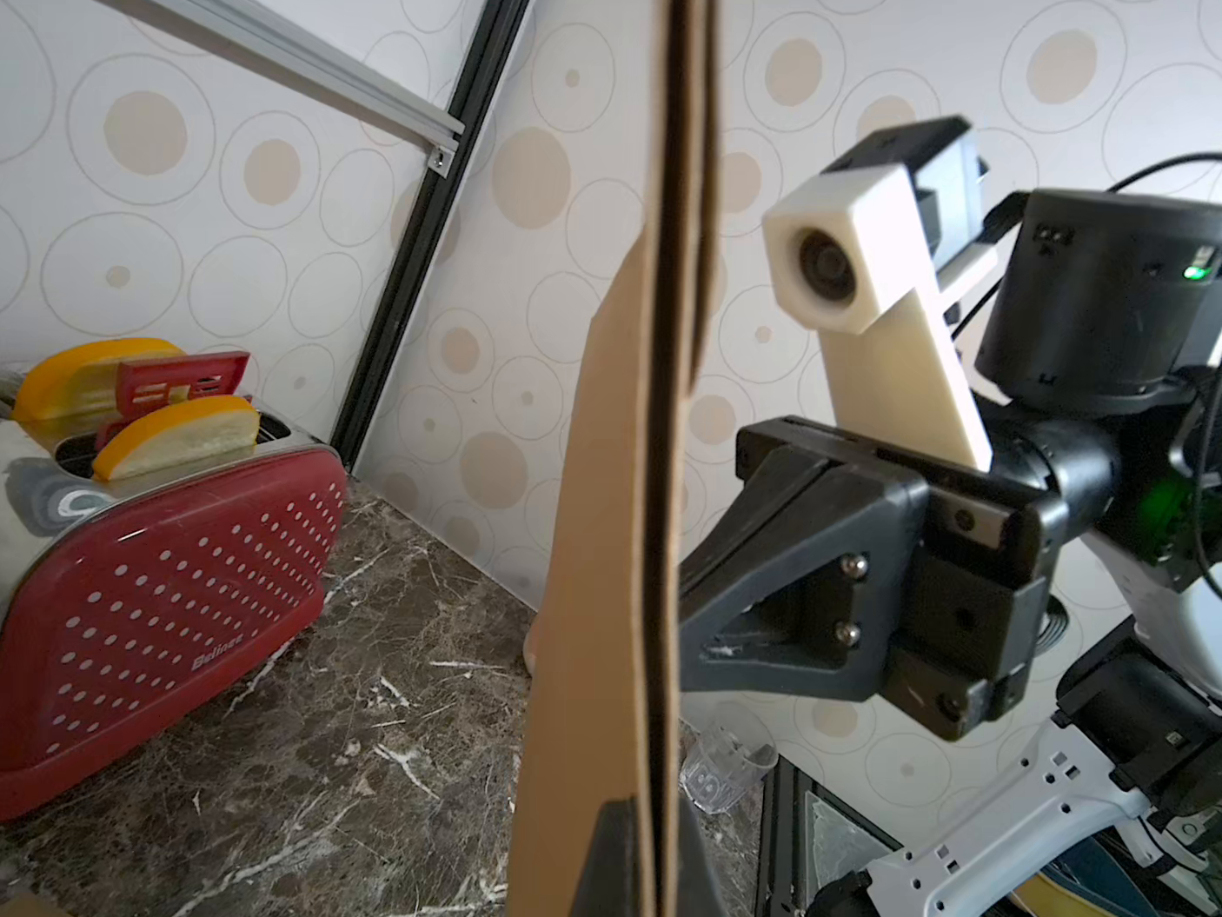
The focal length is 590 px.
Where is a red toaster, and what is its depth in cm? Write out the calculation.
Pixel: (38, 608)
Edge pixels: (26, 811), (86, 433)
Size in the image = sqrt((86 - 26)^2 + (811 - 433)^2) = 383 px
True size: about 21.2 cm
Depth = focal length * true size / size in the image = 590 * 21.2 / 383 = 32.7 cm
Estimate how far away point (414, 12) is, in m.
0.586
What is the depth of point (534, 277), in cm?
74.3
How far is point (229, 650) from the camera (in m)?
0.456
